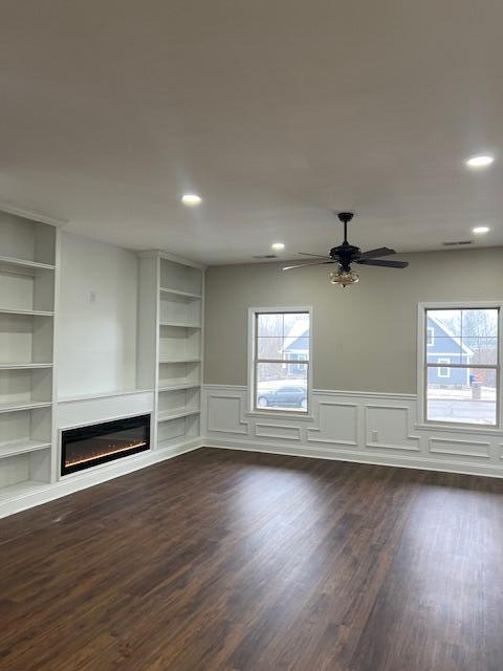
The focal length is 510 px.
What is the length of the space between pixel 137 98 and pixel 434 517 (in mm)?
4064

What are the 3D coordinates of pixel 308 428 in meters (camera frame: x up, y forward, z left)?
(-1.27, 6.96, -0.78)

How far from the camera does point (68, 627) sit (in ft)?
8.84

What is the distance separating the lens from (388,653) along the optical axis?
2488 mm

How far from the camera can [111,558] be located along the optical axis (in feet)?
11.7

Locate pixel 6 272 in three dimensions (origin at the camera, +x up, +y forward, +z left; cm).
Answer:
(60, 482, 233)

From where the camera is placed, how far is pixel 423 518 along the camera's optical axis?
4469 millimetres

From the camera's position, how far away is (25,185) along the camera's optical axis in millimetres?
3938

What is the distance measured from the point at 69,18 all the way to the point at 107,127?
965 millimetres

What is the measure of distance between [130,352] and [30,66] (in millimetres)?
4618

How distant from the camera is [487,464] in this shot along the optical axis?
5984mm

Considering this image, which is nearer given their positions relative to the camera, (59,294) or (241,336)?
(59,294)

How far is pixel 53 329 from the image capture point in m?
4.95

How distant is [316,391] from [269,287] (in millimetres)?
1614

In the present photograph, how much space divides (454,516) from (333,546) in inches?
54.6

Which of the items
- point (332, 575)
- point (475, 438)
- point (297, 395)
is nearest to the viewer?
point (332, 575)

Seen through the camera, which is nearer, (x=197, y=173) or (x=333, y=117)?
(x=333, y=117)

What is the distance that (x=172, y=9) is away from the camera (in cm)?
183

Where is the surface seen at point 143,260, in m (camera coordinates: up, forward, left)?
(0.98, 6.66, 1.42)

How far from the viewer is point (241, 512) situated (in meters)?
4.58

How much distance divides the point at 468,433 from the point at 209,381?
363 centimetres

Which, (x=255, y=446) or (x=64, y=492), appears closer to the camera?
(x=64, y=492)

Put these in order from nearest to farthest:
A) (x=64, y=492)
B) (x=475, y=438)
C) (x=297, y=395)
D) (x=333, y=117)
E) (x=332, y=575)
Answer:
(x=333, y=117), (x=332, y=575), (x=64, y=492), (x=475, y=438), (x=297, y=395)
